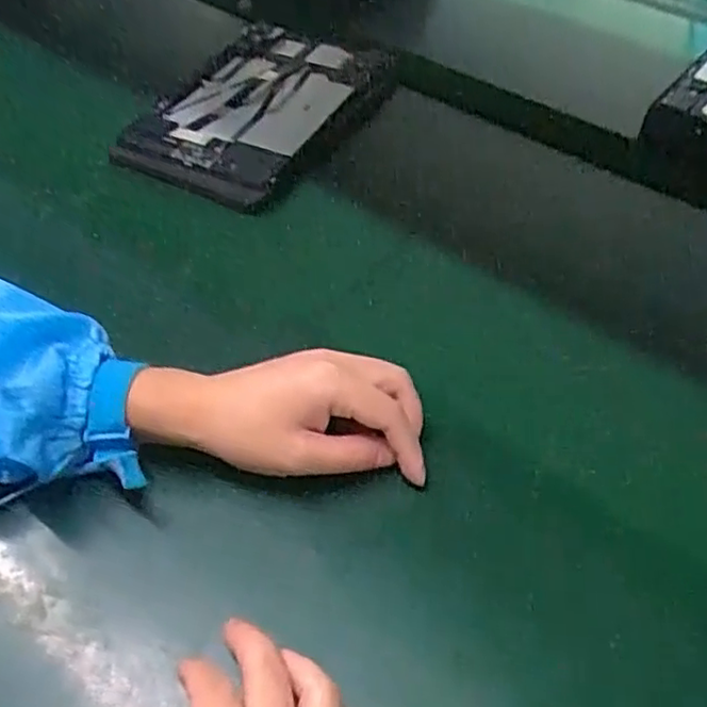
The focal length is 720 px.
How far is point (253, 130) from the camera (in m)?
0.636
